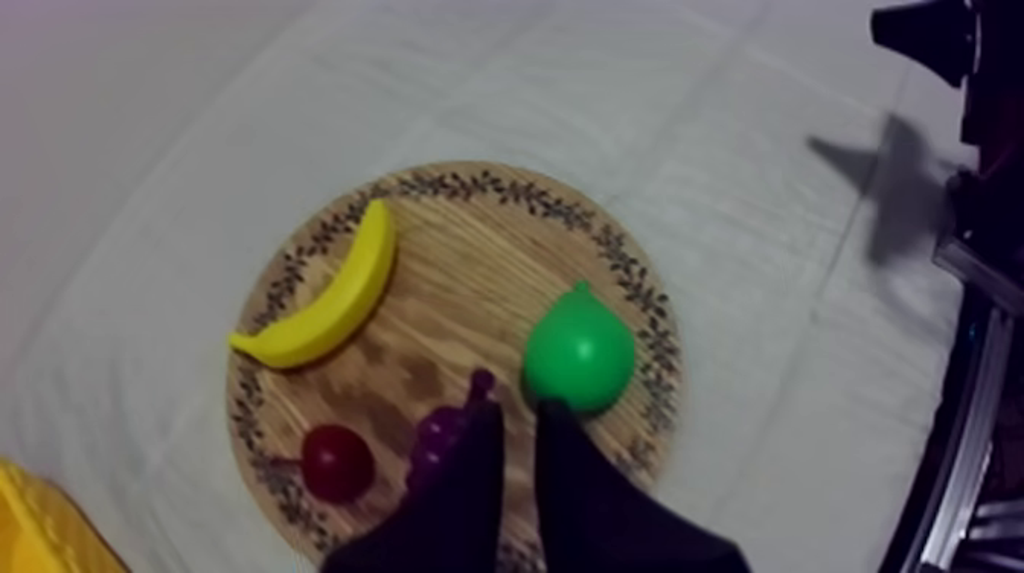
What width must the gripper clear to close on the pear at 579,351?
About 2.7 in

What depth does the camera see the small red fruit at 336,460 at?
About 13.6 in

